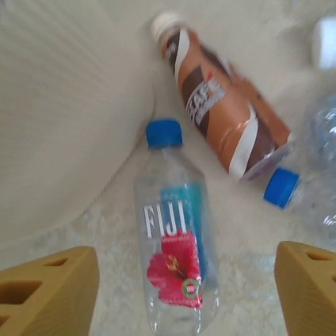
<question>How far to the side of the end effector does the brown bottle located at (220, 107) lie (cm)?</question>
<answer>2.7 cm to the right</answer>
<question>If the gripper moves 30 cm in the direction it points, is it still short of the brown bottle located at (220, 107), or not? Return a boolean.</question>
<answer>false</answer>
